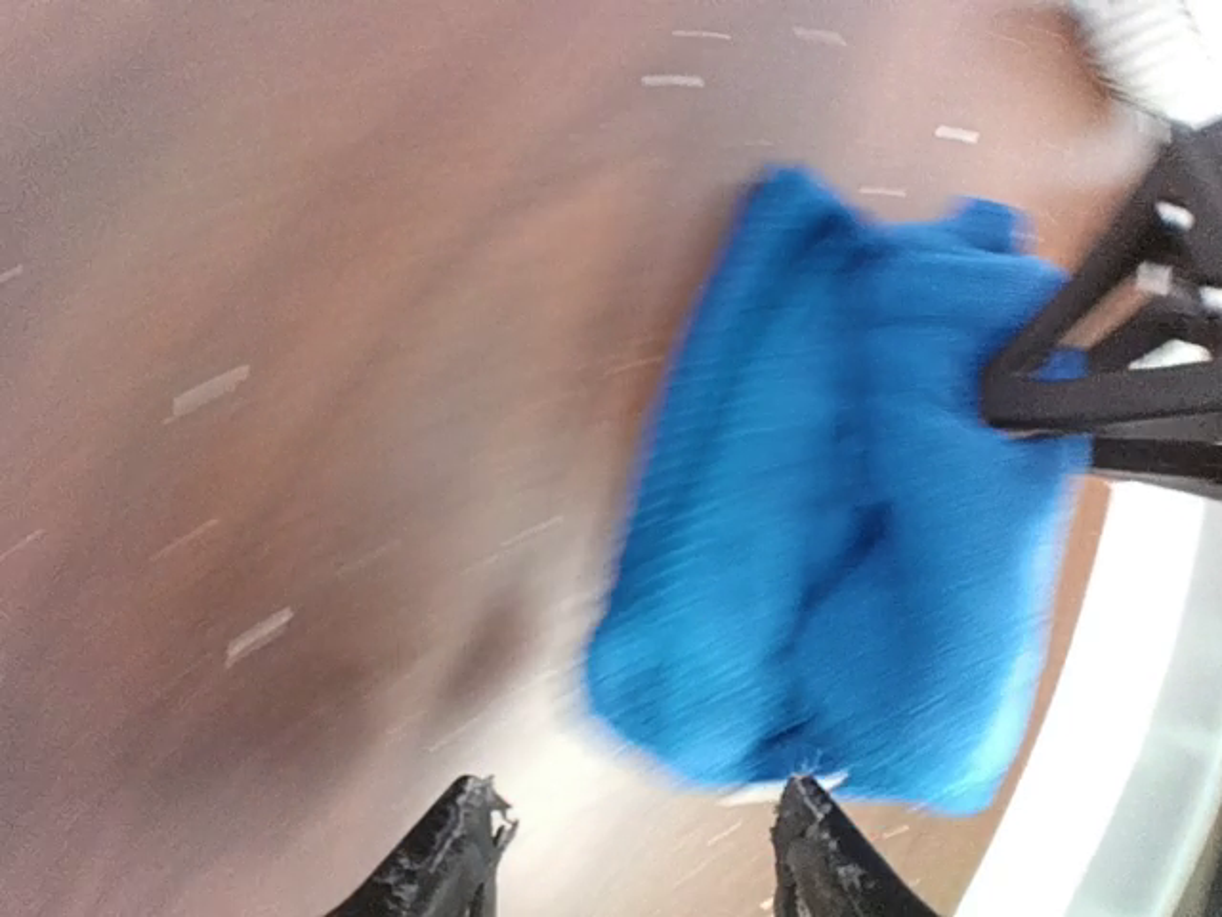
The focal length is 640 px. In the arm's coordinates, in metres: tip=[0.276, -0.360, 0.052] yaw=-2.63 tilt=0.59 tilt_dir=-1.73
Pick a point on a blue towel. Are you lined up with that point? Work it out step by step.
Blue towel: pixel (829, 602)
Where the gripper would land: (555, 722)
Gap right in the image ~ 0.053 m
Gap up in the image ~ 0.027 m
Image right, in the arm's axes = (cos(yaw), sin(yaw)) = (cos(-2.63), sin(-2.63)) = (-0.872, -0.490)
Image up, in the arm's axes = (-sin(yaw), cos(yaw)) = (0.490, -0.872)
Move = gap right * image right + gap up * image up = 0.053 * (-0.872, -0.490) + 0.027 * (0.490, -0.872) = (-0.033, -0.050) m
Target = tip + move = (0.276, -0.360) + (-0.033, -0.050) = (0.243, -0.410) m
Distance to move = sqrt((-0.033)**2 + (-0.050)**2) = 0.060 m
Lined up (within 0.02 m)? 0.060 >= 0.02, so no
